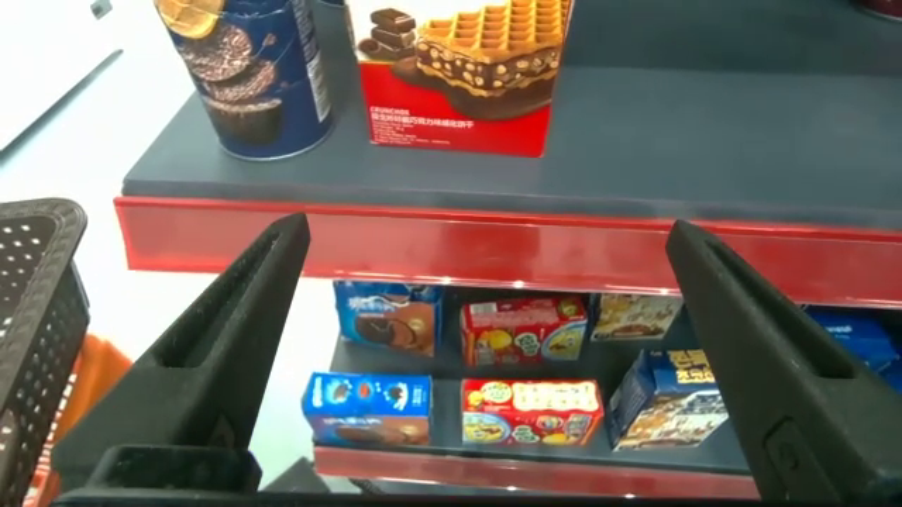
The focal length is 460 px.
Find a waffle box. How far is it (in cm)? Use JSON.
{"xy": [457, 71], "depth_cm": 21.2}
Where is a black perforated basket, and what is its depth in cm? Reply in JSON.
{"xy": [31, 324], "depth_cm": 24.2}
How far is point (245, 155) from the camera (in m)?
0.241
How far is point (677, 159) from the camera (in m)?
0.244
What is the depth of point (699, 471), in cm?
50.2
